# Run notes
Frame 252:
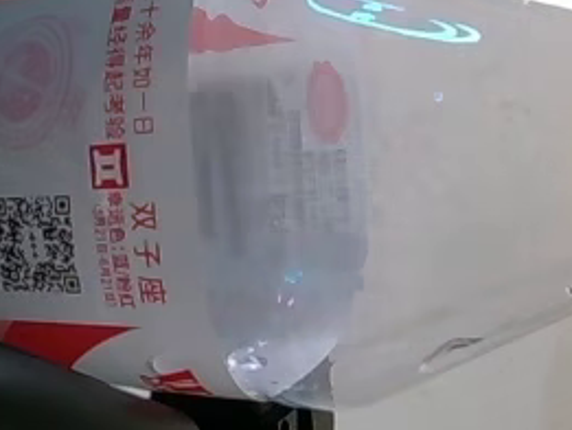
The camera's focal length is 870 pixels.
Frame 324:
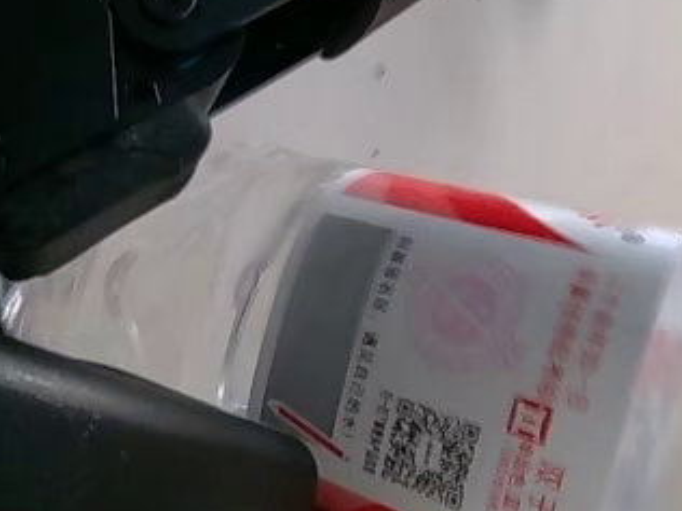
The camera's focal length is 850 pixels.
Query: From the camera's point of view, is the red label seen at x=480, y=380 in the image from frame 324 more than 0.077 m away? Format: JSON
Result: {"estimate": true}
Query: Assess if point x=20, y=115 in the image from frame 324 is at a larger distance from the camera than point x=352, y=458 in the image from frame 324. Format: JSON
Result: {"estimate": false}
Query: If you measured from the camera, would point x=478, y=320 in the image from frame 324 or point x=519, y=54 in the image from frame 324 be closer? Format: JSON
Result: {"estimate": "point x=478, y=320 in the image from frame 324"}
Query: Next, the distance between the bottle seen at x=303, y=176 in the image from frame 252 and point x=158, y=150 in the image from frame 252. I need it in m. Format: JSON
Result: {"estimate_m": 0.015}
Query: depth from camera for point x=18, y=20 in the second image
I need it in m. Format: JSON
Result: {"estimate_m": 0.070}
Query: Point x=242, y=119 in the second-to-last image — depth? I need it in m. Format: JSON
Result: {"estimate_m": 0.086}
